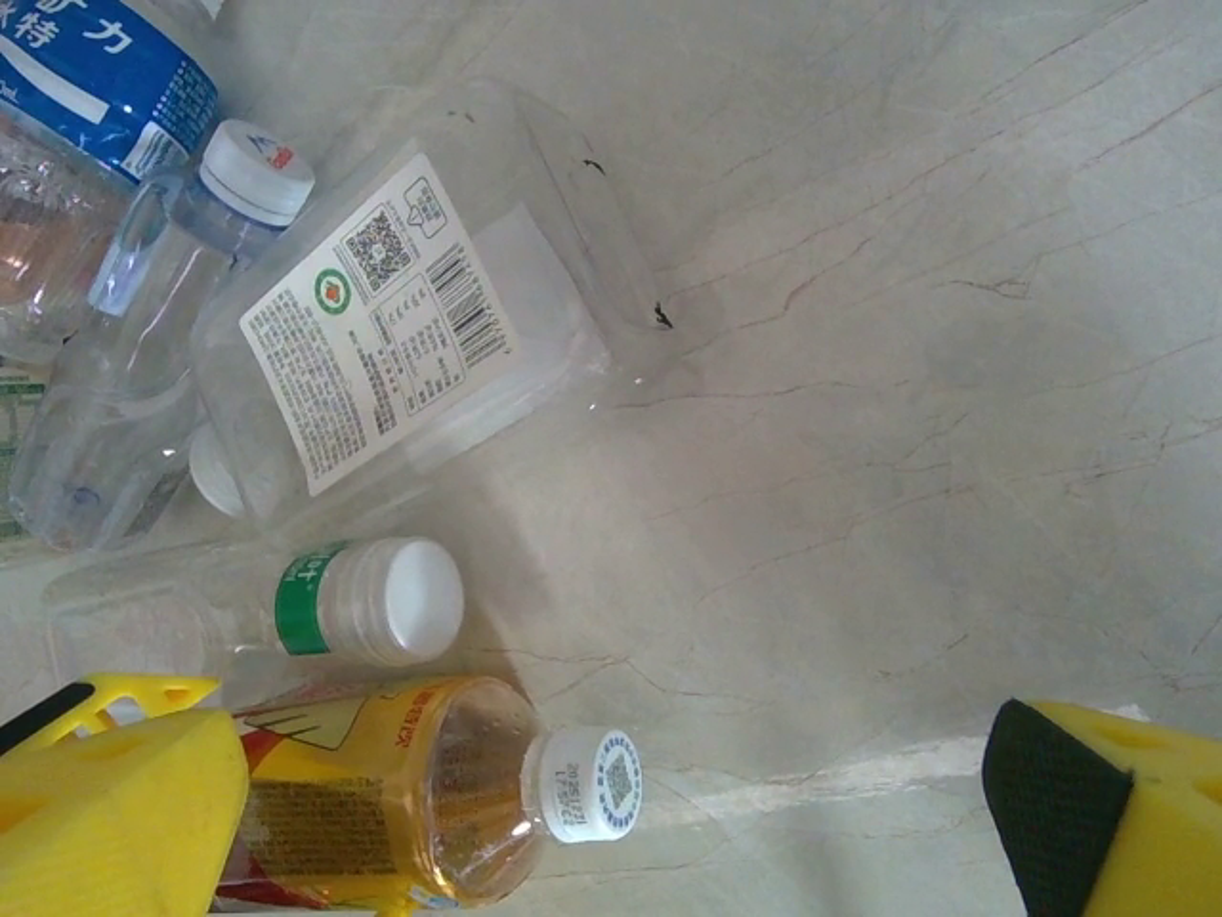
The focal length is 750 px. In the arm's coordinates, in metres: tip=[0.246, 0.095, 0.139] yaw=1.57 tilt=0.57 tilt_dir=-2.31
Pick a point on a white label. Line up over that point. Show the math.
White label: pixel (382, 325)
Where the gripper would land: (810, 548)
Offset right in the picture ≈ -0.105 m
Offset up in the picture ≈ 0.062 m
Picture right, in the arm's axes = (cos(yaw), sin(yaw)) = (cos(1.57), sin(1.57)) = (0.001, 1.000)
Picture up, in the arm's axes = (-sin(yaw), cos(yaw)) = (-1.000, 0.001)
Move = offset right × picture right + offset up × picture up = -0.105 × (0.001, 1.000) + 0.062 × (-1.000, 0.001) = (-0.062, -0.105) m
Goal = tip + move = (0.246, 0.095) + (-0.062, -0.105) = (0.184, -0.010) m
Distance to move = √((-0.062)² + (-0.105)²) = 0.122 m
Lined up before moving (within 0.02 m)? 0.122 ≥ 0.02, so no
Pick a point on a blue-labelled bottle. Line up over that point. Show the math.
Blue-labelled bottle: pixel (96, 77)
Where the gripper would land: (810, 548)
Offset right in the picture ≈ -0.212 m
Offset up in the picture ≈ 0.145 m
Picture right, in the arm's axes = (cos(yaw), sin(yaw)) = (cos(1.57), sin(1.57)) = (0.001, 1.000)
Picture up, in the arm's axes = (-sin(yaw), cos(yaw)) = (-1.000, 0.001)
Move = offset right × picture right + offset up × picture up = -0.212 × (0.001, 1.000) + 0.145 × (-1.000, 0.001) = (-0.145, -0.212) m
Goal = tip + move = (0.246, 0.095) + (-0.145, -0.212) = (0.101, -0.117) m
Distance to move = √((-0.145)² + (-0.212)²) = 0.257 m
Lined up before moving (within 0.02 m)? 0.257 ≥ 0.02, so no
